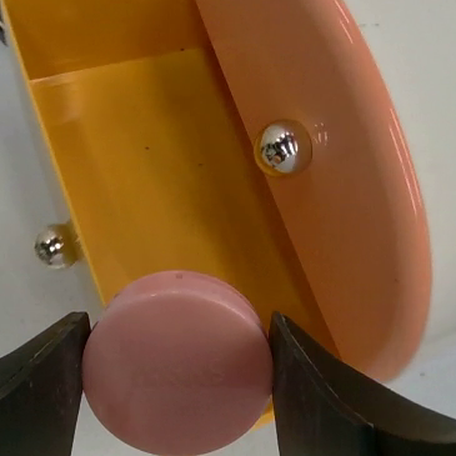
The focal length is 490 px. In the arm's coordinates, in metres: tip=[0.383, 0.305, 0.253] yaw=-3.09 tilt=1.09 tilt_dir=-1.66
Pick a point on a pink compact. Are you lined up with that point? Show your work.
Pink compact: at (178, 361)
Where the gripper would land, going straight down: (179, 325)
Gap right in the image ≈ -0.004 m
Gap up in the image ≈ -0.011 m
Image right, in the arm's axes = (cos(yaw), sin(yaw)) = (cos(-3.09), sin(-3.09)) = (-0.999, -0.052)
Image up, in the arm's axes = (-sin(yaw), cos(yaw)) = (0.052, -0.999)
Move = gap right × image right + gap up × image up = -0.004 × (-0.999, -0.052) + (-0.011) × (0.052, -0.999) = (0.003, 0.011) m
Goal = tip + move = (0.383, 0.305) + (0.003, 0.011) = (0.386, 0.316) m
Distance to move = √(0.003² + 0.011²) = 0.011 m
Lined up (within 0.02 m)? 0.011 < 0.02, so yes
